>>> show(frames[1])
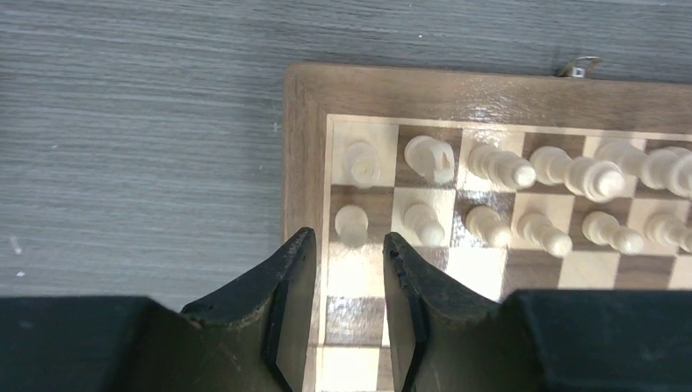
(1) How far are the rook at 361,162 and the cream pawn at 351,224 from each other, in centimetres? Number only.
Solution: 3.2
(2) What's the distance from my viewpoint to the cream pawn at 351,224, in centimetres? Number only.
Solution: 18.7
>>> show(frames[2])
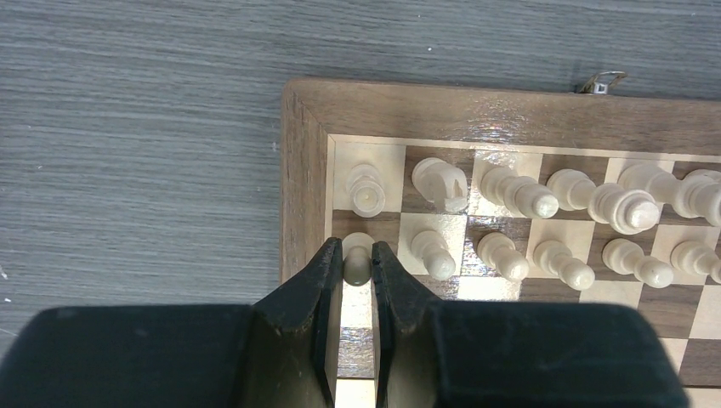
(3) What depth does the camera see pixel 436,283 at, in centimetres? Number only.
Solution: 17.5
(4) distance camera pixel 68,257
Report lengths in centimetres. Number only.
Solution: 19.3
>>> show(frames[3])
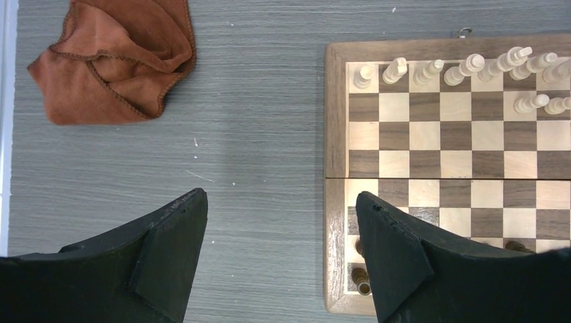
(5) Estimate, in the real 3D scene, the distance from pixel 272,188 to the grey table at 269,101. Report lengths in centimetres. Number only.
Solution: 10.0
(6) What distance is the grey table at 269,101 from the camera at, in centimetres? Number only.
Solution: 33.7
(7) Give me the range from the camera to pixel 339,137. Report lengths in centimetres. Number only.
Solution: 30.4
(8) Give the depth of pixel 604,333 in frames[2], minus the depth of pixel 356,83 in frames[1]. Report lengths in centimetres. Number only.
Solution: -14.1
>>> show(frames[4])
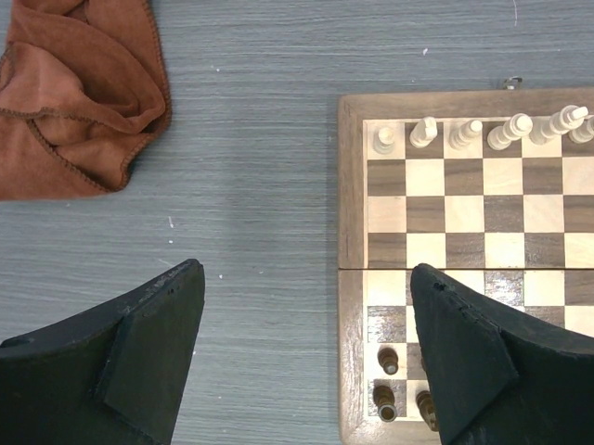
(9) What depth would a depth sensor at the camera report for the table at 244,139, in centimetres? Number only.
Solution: 36.3
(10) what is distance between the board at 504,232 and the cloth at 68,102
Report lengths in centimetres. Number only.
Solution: 34.8
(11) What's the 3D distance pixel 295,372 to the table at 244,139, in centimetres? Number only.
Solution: 21.1
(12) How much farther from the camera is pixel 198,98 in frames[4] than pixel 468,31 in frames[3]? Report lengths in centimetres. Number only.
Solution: 6.3
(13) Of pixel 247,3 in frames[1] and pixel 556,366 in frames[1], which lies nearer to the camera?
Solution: pixel 556,366 in frames[1]
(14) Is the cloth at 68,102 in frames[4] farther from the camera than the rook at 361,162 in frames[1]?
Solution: Yes.
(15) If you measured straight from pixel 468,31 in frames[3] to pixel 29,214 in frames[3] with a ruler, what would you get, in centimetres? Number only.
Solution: 56.3
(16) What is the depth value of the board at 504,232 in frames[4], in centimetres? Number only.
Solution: 30.9
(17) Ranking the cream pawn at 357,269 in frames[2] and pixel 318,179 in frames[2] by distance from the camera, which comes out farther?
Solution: pixel 318,179 in frames[2]
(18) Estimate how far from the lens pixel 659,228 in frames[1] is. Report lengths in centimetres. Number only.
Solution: 18.5
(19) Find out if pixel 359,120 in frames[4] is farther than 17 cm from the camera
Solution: Yes.
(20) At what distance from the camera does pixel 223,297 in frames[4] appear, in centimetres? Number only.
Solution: 36.0
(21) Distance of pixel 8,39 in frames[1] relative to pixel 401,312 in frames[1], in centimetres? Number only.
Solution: 23.2
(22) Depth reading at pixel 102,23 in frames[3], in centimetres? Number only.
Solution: 30.4
